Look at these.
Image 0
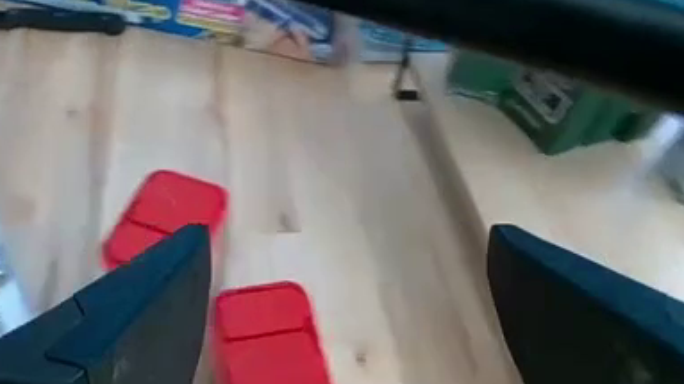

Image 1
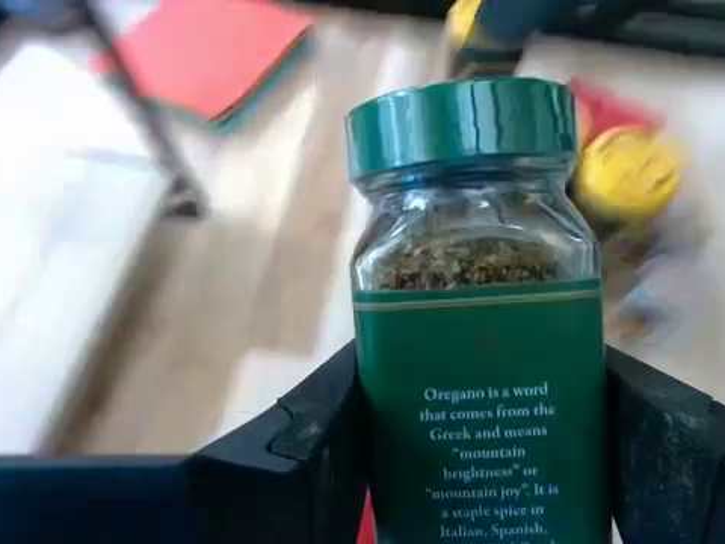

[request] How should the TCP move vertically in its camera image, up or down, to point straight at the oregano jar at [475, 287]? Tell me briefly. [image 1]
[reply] Up, in its own frame.
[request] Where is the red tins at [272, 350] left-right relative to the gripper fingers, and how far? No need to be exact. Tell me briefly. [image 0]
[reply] 0.02 m left.
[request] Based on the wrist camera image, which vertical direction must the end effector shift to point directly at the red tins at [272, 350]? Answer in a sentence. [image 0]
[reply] Nudge it down.
